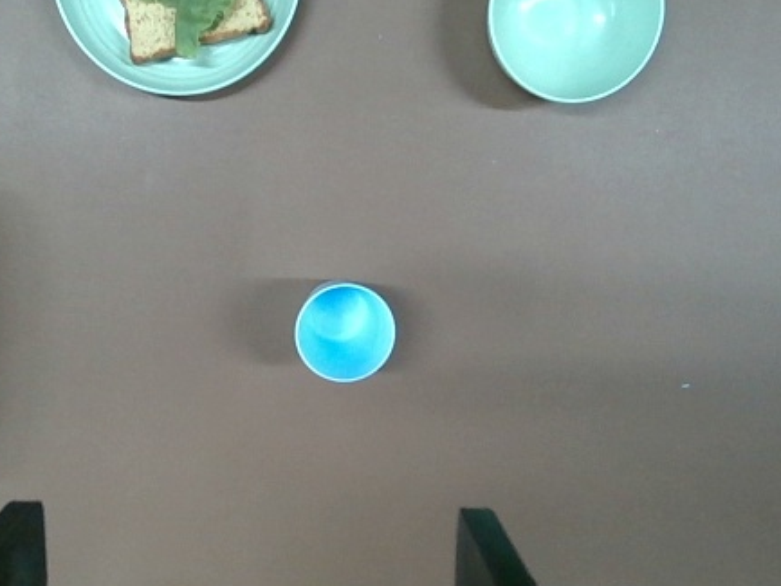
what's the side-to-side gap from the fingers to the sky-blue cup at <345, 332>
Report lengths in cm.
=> right by 5.2
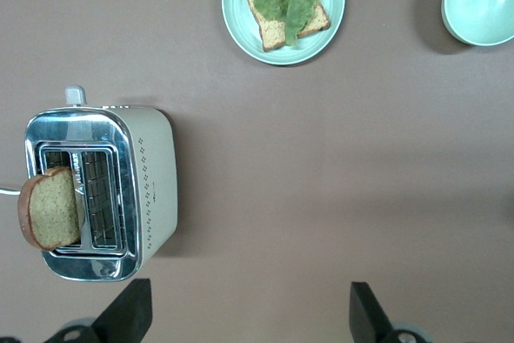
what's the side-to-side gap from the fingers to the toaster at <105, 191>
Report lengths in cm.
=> left by 22.3
